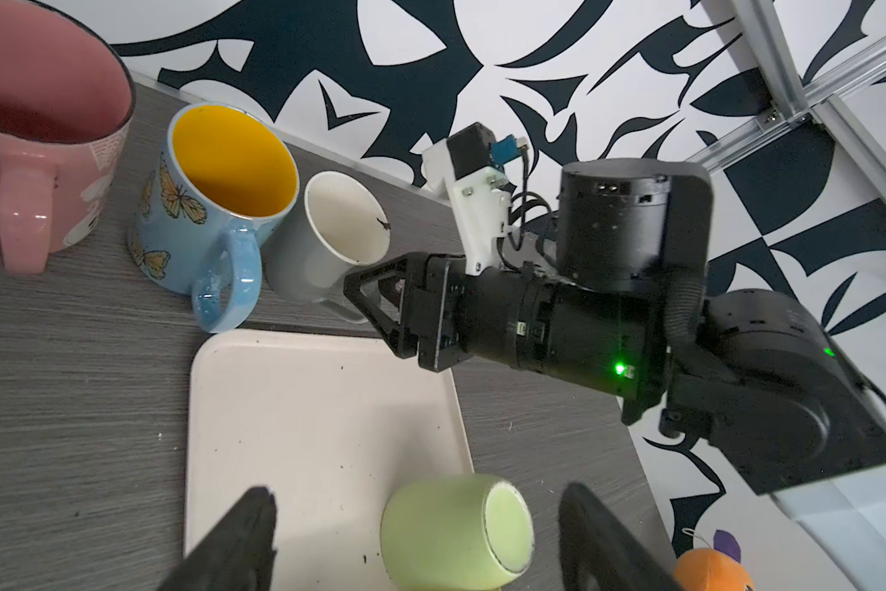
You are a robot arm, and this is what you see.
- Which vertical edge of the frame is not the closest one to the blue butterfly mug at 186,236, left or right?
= right
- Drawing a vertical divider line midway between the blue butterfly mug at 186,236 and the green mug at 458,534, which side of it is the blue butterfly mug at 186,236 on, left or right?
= left
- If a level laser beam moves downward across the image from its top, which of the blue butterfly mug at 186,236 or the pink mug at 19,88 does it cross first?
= the pink mug
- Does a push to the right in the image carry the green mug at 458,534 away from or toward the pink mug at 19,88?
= away from
